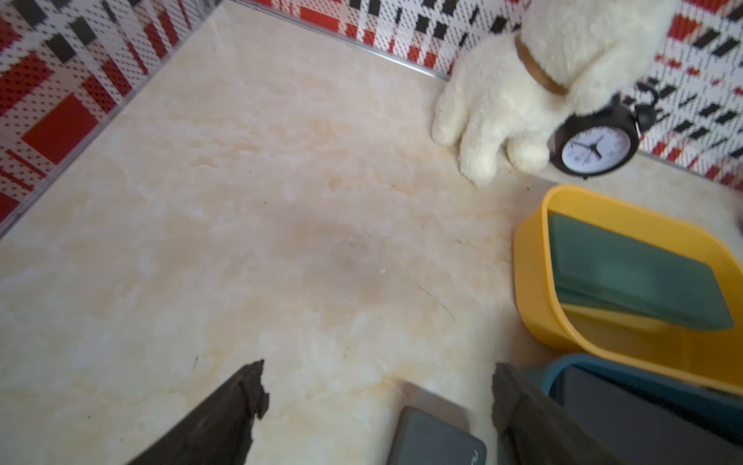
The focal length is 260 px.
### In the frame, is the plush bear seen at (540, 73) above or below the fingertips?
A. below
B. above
B.

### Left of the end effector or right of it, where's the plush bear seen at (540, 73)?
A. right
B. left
A.

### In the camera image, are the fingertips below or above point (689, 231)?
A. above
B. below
B.

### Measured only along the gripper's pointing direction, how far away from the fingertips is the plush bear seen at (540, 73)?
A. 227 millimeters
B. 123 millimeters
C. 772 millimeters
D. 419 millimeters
A.

